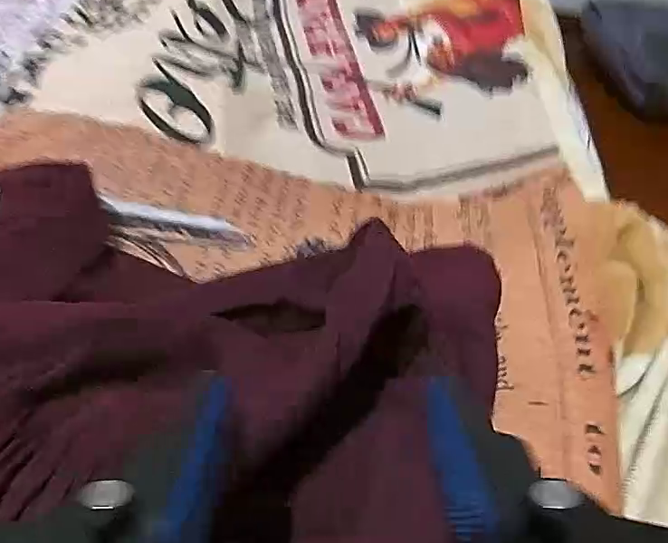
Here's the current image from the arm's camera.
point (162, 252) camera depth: 0.286m
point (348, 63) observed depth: 0.424m
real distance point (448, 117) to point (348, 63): 0.094m
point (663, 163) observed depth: 1.110m
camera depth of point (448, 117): 0.396m
